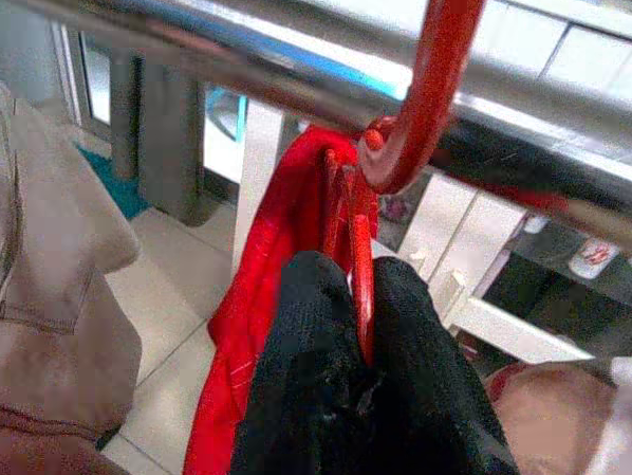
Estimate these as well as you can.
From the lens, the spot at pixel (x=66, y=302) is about 34.1 centimetres away.
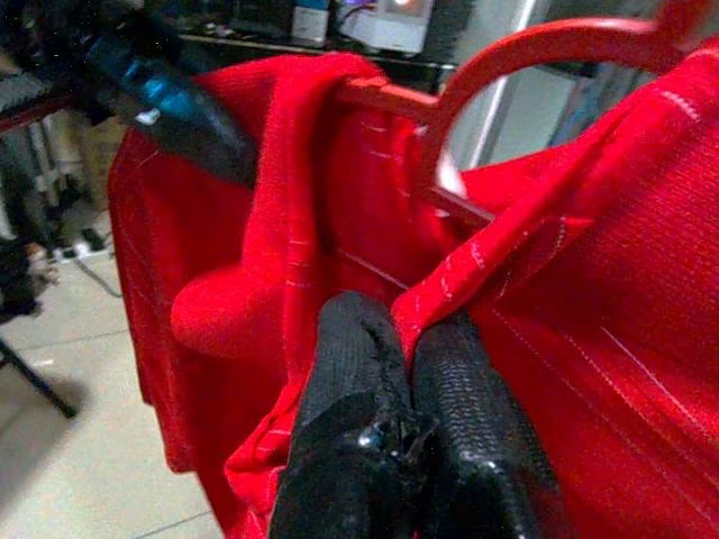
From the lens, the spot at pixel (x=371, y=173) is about 13.4 centimetres away.
